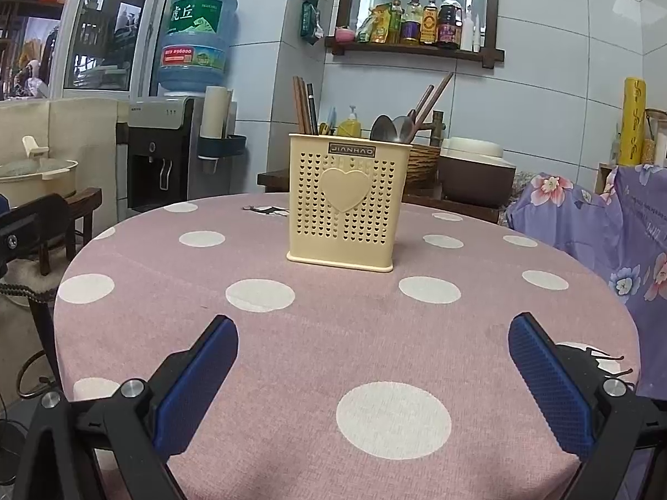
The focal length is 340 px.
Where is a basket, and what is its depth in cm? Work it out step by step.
Pixel: (345, 184)
Opposite edges: (289, 195), (399, 208)
Size in pixels = √((399 - 289)² + (208 - 195)²) = 111 px
Actual size ≈ 12.9 cm
Distance = focal length × actual size / size in pixels = 340 × 12.9 / 111 = 39.5 cm
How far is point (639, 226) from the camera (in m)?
0.816
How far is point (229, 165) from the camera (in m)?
1.187
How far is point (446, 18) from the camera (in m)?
1.163
